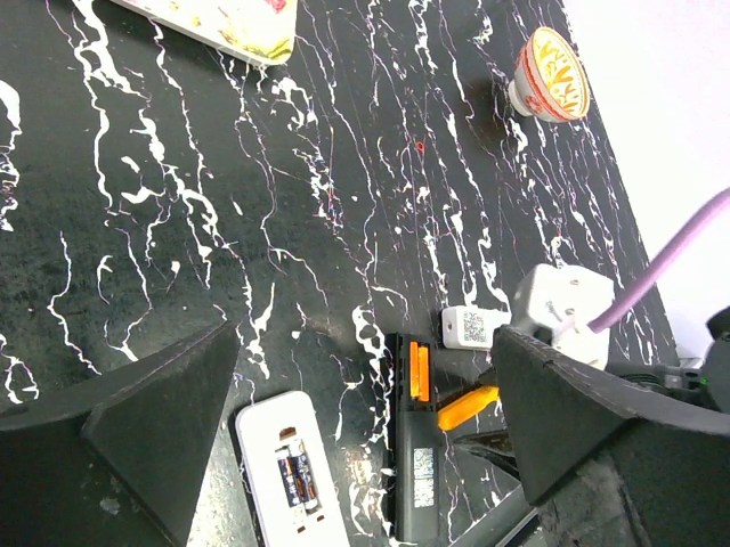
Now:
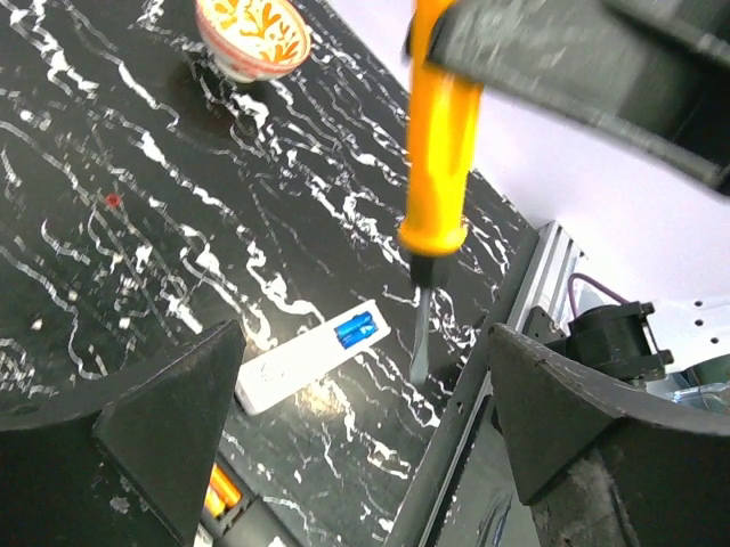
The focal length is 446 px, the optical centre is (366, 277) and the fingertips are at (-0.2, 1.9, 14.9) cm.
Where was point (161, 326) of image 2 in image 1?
[416, 247]
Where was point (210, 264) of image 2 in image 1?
[457, 226]
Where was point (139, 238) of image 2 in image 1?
[425, 181]
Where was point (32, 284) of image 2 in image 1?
[362, 171]
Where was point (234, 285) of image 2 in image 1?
[466, 250]
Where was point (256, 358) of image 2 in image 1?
[464, 306]
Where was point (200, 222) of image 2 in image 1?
[462, 193]
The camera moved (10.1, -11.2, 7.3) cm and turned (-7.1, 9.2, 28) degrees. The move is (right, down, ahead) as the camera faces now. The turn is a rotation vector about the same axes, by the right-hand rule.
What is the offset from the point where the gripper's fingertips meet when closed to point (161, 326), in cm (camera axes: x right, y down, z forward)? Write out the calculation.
Match in image 1: (416, 247)
Lens distortion: small
Corrected for the turn = (416, 247) rotated by (7.1, -9.2, -28) degrees = (313, 190)
Disparity in x = 313 - 161 = 152 px
Pixels from centre = 313 - 366 = -53 px
Depth = (focal length * move right - pixels from centre * move ahead) / disparity = (446 * 10.1 - (-53) * 7.3) / 152 = (4504.6 - (-386.9)) / 152 = 4891.5 / 152 = 32.2 cm
Right of the camera = (x - centre x) * depth / focal length = (161 - 366) * 32.2 / 446 = -14.8 cm
Down from the camera = (y - centre y) * depth / focal length = (326 - 277) * 32.2 / 446 = 3.5 cm
From the fingertips = (right, down, depth) - fingertips = (-14.8, 3.5, 32.2) - (-0.2, 1.9, 14.9) = (-14.6, 1.6, 17.3) cm
If I closed now, would that point be between the fingertips? no
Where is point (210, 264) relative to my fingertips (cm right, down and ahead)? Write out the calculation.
Match in image 1: (457, 226)
Lens distortion: small
Corrected for the turn = (457, 226) rotated by (7.1, -9.2, -28) degrees = (340, 152)
Disparity in x = 340 - 210 = 130 px
Pixels from centre = 340 - 366 = -26 px
Depth = (focal length * move right - pixels from centre * move ahead) / disparity = (446 * 10.1 - (-26) * 7.3) / 130 = (4504.6 - (-189.8)) / 130 = 4694.4 / 130 = 36.1 cm
Right of the camera = (x - centre x) * depth / focal length = (210 - 366) * 36.1 / 446 = -12.6 cm
Down from the camera = (y - centre y) * depth / focal length = (264 - 277) * 36.1 / 446 = -1.1 cm
From the fingertips = (right, down, depth) - fingertips = (-12.6, -1.1, 36.1) - (-0.2, 1.9, 14.9) = (-12.4, -3.0, 21.2) cm
If I closed now, would that point be between the fingertips? no
